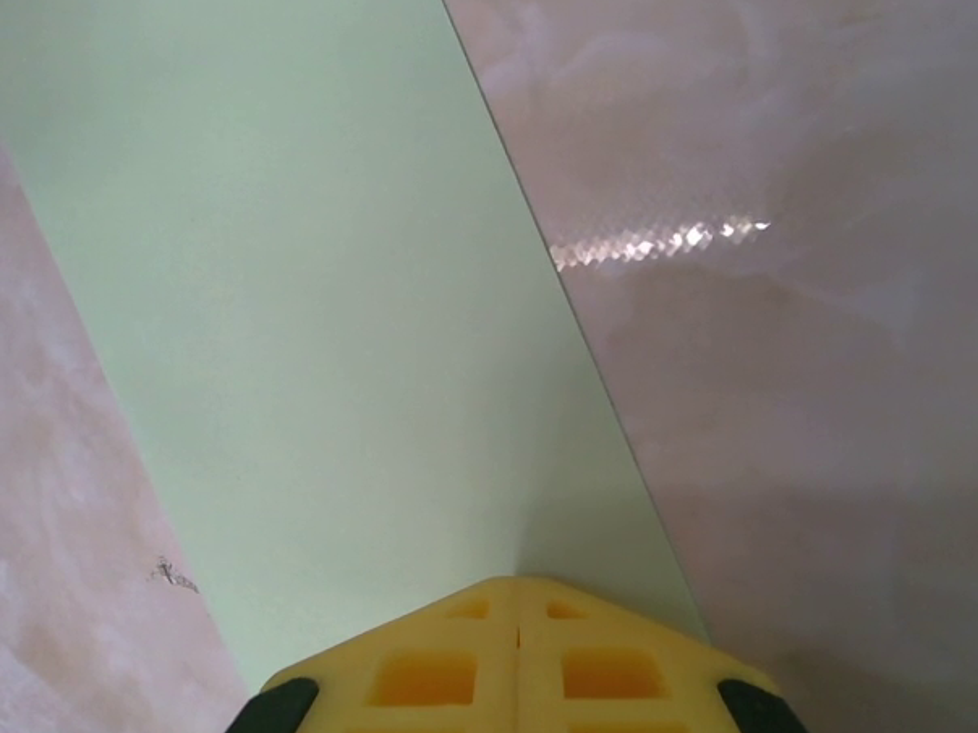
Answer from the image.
Prompt: What is the two-direction offset between the gripper axis and the pale green sheet at <285, 220>?
Response: left: 3.6cm, up: 5.1cm

Prompt: Checking: how far is the pale green sheet at <285, 220> from my camera right now?
Response: around 9.6cm

